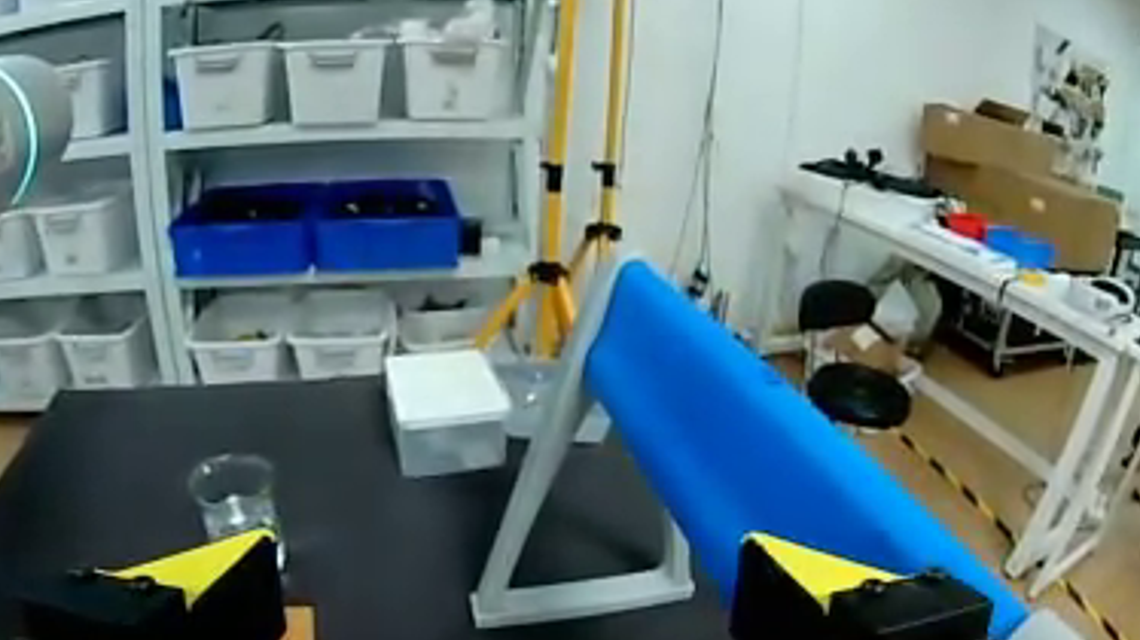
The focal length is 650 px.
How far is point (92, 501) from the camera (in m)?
0.49
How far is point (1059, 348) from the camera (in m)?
2.63
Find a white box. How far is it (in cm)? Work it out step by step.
Position in the image: (449, 397)
Opposite edges: (392, 418), (507, 404)
Size in the image = sqrt((507 - 392)^2 + (418 - 404)^2) = 116 px
Physical size: about 10.5 cm
Distance from the camera = focal length * physical size / size in the image = 650 * 10.5 / 116 = 58.8 cm
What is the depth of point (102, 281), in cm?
168.4
